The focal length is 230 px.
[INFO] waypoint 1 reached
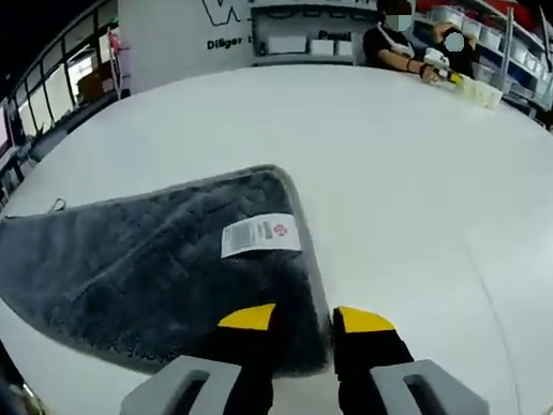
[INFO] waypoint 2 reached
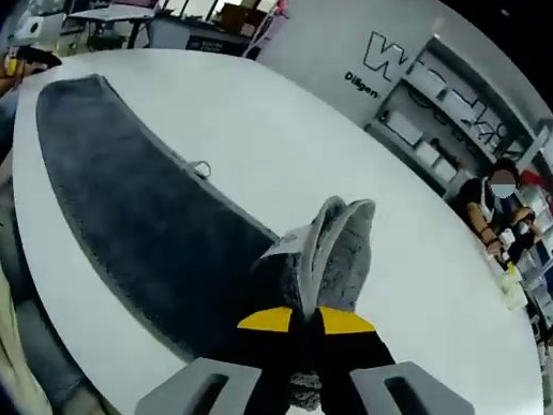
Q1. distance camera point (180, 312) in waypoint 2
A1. 15.6 centimetres

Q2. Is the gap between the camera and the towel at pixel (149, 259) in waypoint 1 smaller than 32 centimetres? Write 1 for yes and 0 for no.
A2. 1

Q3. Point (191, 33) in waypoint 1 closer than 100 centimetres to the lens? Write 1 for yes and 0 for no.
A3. 0

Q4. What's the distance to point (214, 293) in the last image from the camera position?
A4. 18.1 centimetres

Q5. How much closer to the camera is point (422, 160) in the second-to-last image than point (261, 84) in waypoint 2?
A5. 53.2 centimetres

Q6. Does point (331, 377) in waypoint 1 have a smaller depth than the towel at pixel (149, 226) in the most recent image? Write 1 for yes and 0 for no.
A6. 1

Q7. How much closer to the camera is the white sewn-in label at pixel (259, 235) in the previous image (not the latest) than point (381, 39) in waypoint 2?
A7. 172.6 centimetres

